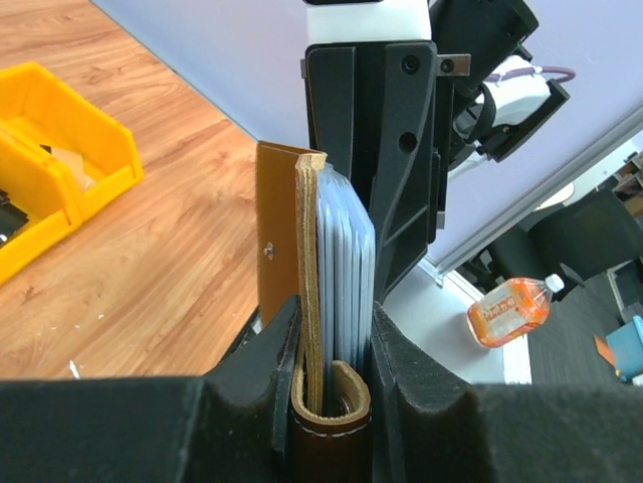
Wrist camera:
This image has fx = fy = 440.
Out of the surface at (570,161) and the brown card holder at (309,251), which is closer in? brown card holder at (309,251)
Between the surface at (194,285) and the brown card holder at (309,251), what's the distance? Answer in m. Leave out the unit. 0.514
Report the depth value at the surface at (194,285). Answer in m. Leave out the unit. 0.583
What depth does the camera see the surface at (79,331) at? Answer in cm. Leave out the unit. 46.6
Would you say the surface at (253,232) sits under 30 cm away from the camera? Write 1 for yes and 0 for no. 0
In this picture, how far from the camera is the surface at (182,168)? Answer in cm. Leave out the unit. 70.2
